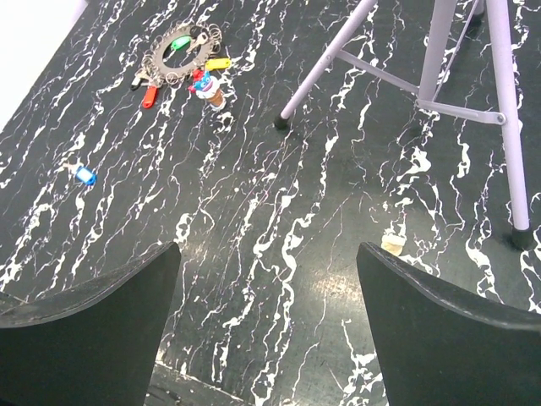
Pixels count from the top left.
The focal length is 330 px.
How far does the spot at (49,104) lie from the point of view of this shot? 711 mm
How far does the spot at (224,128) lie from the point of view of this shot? 554 mm
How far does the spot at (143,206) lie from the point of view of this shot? 533 mm
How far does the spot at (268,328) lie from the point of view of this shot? 408 mm
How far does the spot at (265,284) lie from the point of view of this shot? 430 mm
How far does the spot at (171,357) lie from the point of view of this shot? 424 mm
